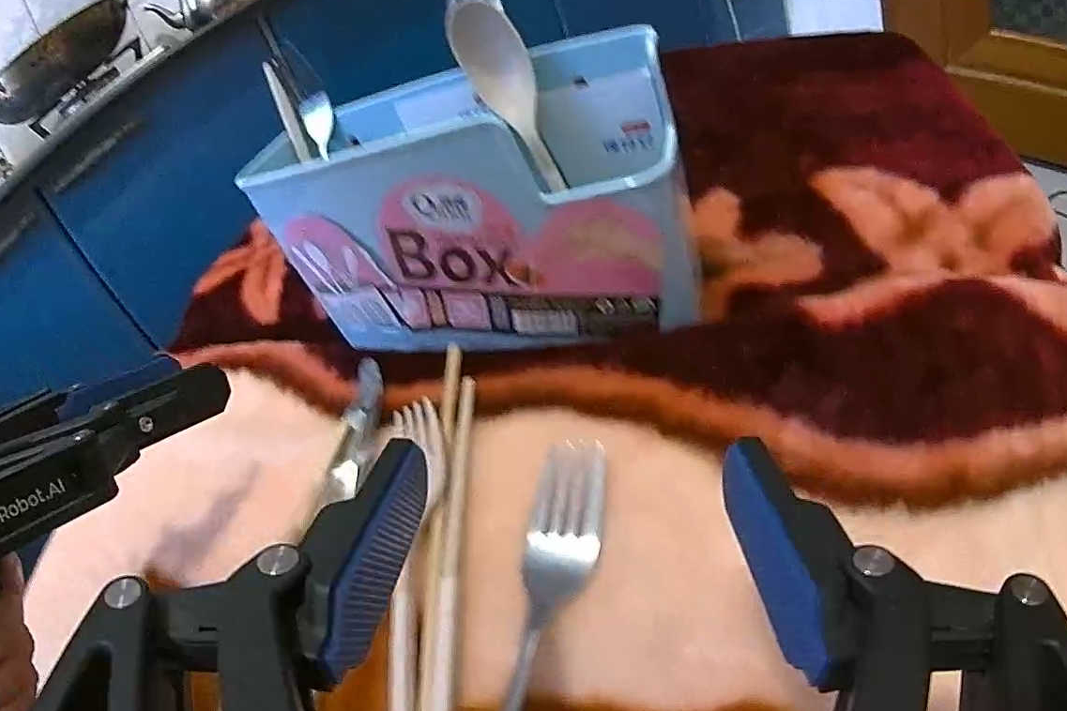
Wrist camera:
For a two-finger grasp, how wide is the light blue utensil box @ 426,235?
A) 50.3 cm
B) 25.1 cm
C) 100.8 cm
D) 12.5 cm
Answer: D
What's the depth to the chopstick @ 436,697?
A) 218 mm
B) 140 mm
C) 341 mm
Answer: B
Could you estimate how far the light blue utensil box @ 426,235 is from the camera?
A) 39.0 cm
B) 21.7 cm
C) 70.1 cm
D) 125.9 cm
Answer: B
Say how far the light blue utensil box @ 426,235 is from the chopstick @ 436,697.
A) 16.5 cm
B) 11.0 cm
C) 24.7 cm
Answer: A
